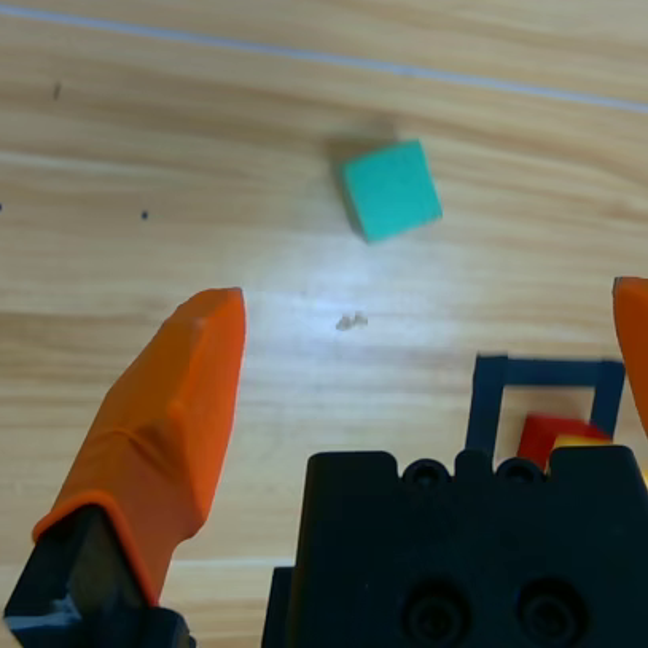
Width-wise, the green cube at pixel (387, 185) comes in at 4 cm.
The photo places the green cube at pixel (387, 185) at a depth of 30 cm.
